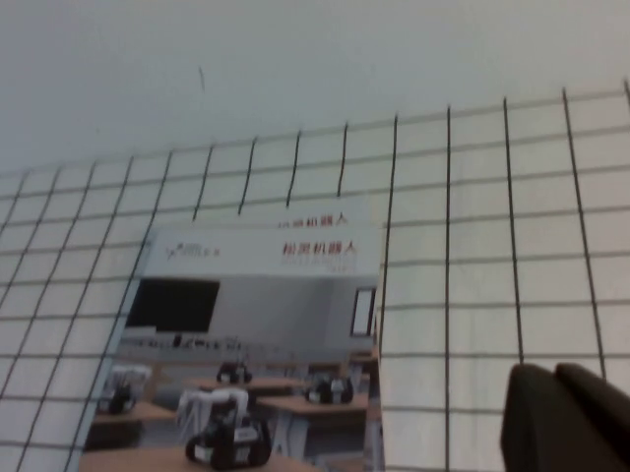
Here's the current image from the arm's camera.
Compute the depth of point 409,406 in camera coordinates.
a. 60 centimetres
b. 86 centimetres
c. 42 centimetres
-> c
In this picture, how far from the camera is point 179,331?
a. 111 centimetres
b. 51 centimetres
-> b
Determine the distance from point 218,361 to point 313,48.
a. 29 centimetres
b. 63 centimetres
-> a
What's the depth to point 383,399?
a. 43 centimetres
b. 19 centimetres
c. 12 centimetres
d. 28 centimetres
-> a
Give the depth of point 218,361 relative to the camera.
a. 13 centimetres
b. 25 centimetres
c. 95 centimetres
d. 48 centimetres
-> d
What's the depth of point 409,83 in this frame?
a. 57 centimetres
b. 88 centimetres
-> a
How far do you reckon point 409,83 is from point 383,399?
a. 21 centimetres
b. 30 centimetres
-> b
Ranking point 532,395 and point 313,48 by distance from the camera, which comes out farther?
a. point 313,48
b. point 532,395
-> a
